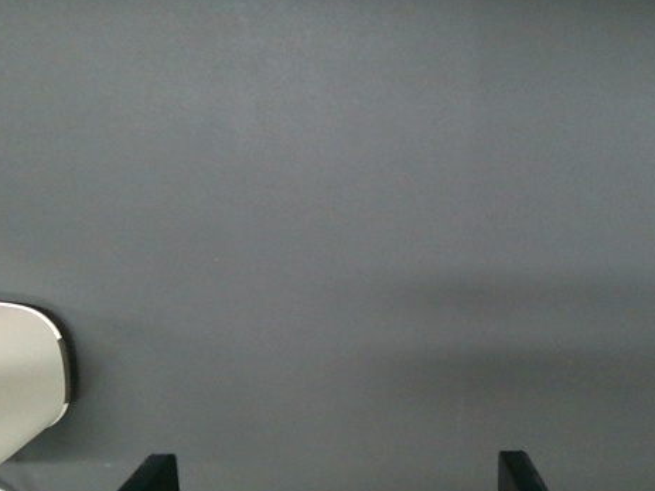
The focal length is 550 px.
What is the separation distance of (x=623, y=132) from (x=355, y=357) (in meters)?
0.332

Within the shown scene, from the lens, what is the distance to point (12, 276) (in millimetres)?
569

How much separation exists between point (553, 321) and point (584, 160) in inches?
6.21

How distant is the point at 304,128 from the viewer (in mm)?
518

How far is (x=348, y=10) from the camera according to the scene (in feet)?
1.632

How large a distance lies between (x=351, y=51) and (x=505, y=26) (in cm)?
13.9

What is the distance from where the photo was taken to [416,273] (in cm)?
52.9

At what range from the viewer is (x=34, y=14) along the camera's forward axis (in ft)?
1.725

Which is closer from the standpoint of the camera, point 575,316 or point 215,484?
point 575,316

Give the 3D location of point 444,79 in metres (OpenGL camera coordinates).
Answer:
(0.107, 0.149, -0.498)

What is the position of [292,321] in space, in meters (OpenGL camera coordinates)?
(-0.035, -0.077, -0.549)

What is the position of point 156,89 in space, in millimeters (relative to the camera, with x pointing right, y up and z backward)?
(-156, 142, -526)

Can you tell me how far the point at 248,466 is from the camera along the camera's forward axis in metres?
0.579

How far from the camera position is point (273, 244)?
0.538 m

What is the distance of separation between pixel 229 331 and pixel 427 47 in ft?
1.082

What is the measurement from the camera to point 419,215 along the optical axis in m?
0.520

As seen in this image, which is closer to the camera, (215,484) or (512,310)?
(512,310)

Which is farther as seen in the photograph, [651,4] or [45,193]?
[45,193]

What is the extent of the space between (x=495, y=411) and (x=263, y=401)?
0.240m

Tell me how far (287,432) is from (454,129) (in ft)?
1.141

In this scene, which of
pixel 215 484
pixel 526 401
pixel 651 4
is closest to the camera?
pixel 651 4

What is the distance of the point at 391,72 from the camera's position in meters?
0.502

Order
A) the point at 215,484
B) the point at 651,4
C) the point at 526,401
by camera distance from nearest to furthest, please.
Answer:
the point at 651,4 → the point at 526,401 → the point at 215,484
